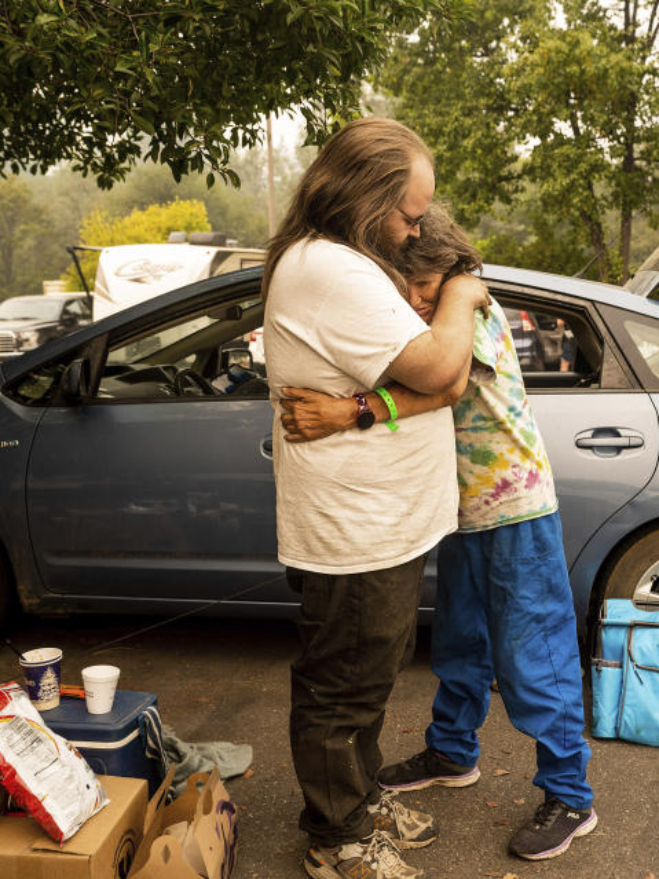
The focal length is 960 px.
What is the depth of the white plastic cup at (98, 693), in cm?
260.4
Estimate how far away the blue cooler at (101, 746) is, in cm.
260.0
